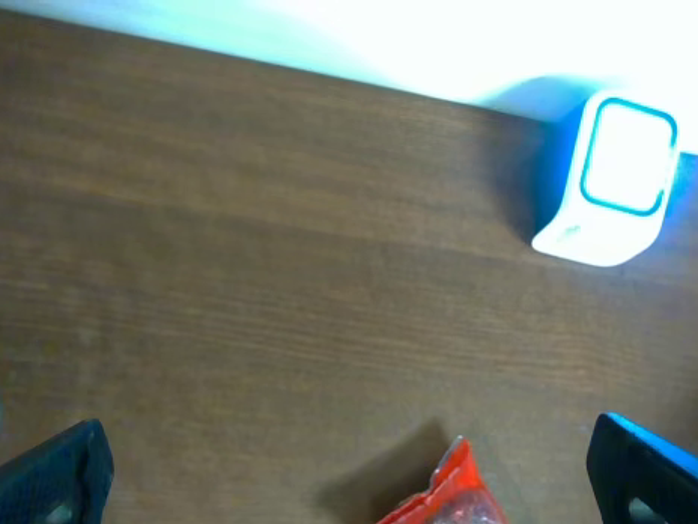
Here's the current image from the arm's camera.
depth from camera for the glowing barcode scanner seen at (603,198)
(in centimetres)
It's about 38.7 centimetres away.
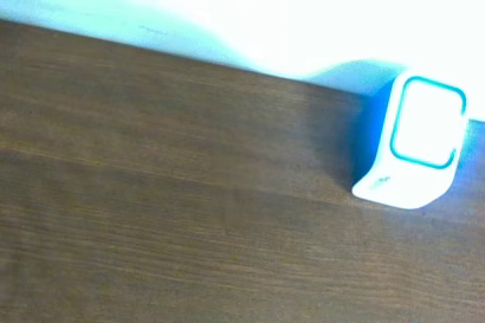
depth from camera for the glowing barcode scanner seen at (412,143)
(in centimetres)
It's about 38.3 centimetres away.
